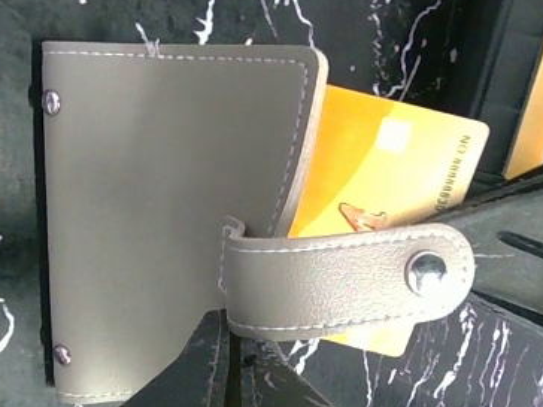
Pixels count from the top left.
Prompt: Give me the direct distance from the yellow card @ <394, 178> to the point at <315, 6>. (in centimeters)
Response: 8.0 cm

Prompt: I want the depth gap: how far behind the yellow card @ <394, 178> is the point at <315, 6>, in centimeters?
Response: 4.0 cm

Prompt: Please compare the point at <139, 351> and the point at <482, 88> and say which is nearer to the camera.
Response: the point at <139, 351>

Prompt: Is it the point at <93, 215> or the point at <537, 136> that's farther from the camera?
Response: the point at <537, 136>

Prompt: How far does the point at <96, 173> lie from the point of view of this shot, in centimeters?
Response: 16.0 cm

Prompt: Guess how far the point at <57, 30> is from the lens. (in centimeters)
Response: 16.1 cm

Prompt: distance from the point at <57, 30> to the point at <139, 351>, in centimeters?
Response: 9.4 cm

